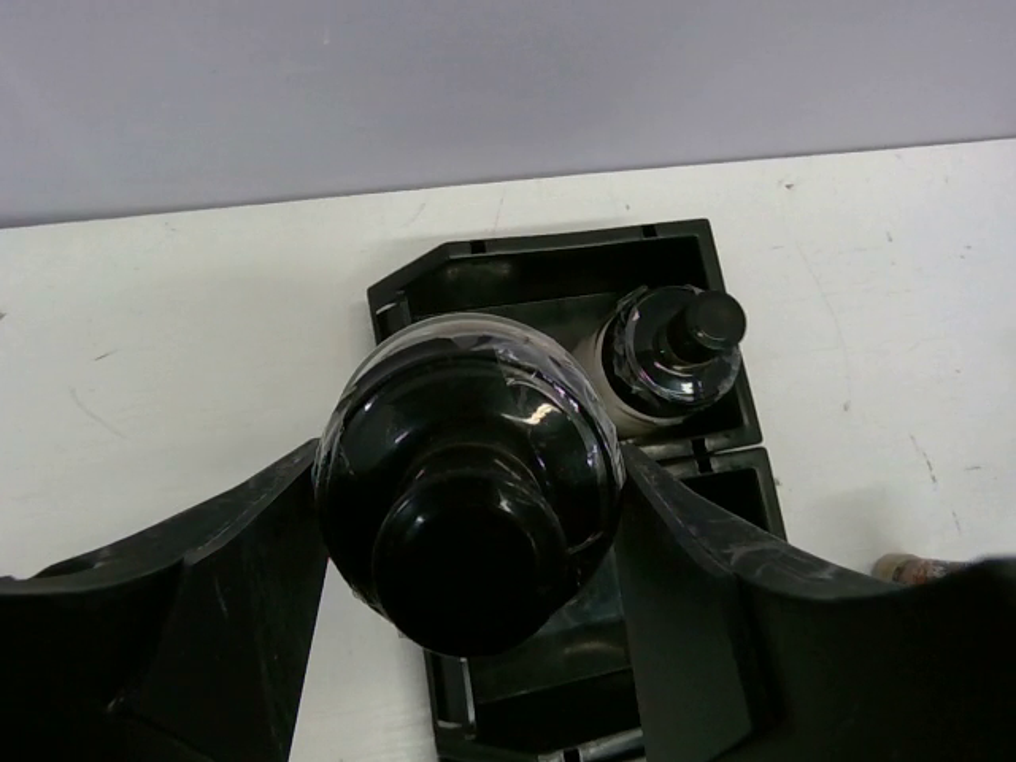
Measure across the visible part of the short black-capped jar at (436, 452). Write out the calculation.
Real span ≈ 5.7 cm
Edges: (350, 382), (589, 576)
Span in the image = sqrt((589 - 350)^2 + (576 - 382)^2) = 308 px
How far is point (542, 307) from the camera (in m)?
0.38
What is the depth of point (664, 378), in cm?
26.4
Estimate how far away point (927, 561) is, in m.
0.38
